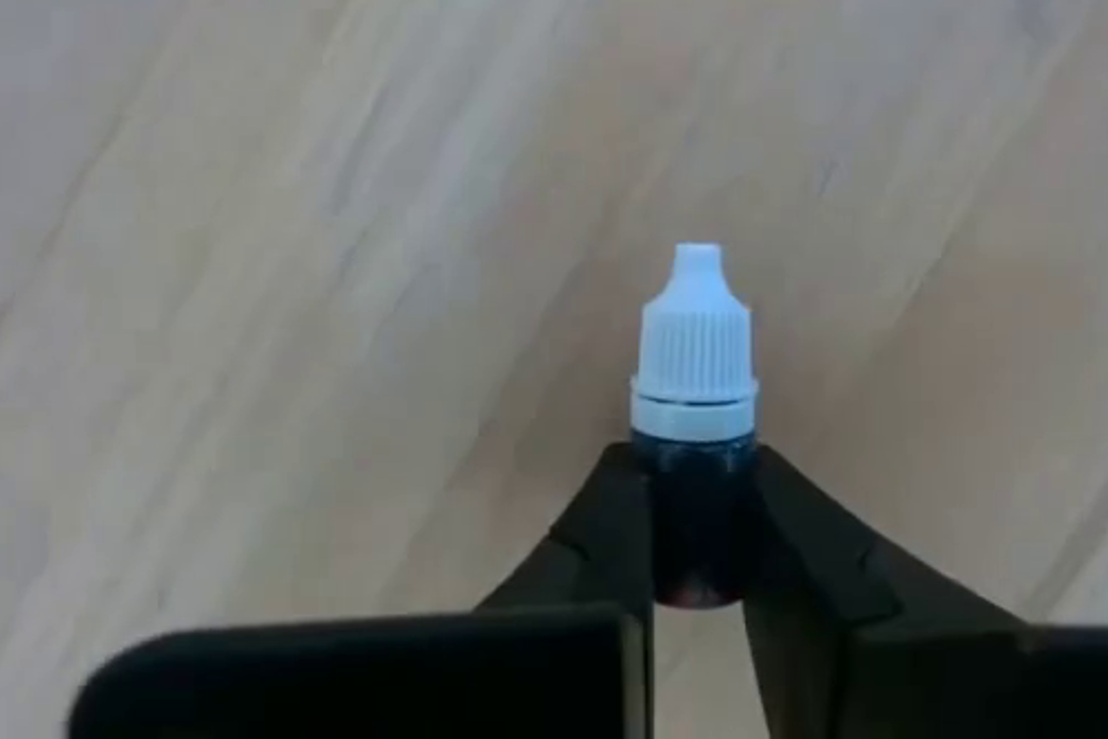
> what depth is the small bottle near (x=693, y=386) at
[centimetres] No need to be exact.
The camera is 9cm from the small bottle near (x=693, y=386).
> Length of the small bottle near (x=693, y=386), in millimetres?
I'd guess 48mm.
